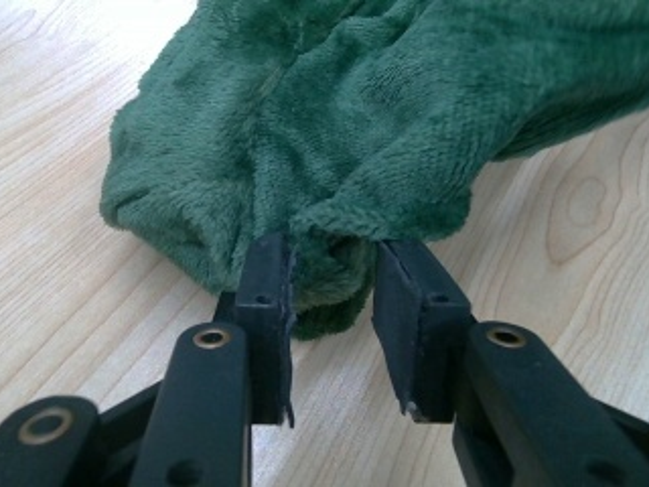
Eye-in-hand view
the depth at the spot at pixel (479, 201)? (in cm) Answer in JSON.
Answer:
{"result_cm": 17.4}
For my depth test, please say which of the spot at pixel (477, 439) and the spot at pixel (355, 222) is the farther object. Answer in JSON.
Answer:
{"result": "spot at pixel (355, 222)"}
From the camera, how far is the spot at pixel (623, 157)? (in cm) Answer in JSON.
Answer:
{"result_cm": 18.6}
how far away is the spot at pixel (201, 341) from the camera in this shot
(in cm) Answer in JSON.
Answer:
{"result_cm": 6.9}
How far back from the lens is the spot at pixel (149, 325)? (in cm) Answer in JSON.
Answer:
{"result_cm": 14.7}
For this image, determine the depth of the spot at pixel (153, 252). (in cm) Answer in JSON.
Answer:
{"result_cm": 16.0}
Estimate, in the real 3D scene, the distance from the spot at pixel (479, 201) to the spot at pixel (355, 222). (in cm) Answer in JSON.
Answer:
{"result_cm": 9.6}
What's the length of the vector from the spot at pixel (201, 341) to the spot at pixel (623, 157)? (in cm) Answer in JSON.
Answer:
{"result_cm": 18.9}
